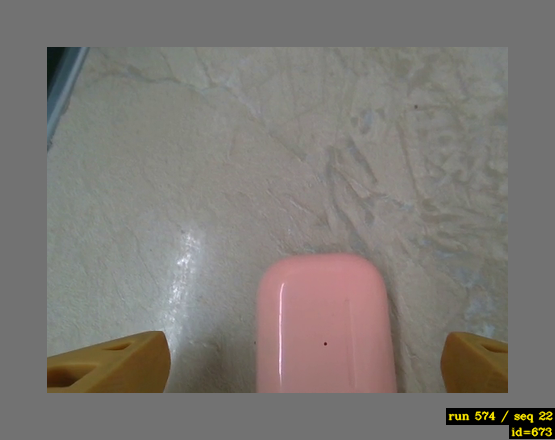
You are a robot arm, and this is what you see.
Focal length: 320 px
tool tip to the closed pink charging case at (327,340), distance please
0.8 centimeters
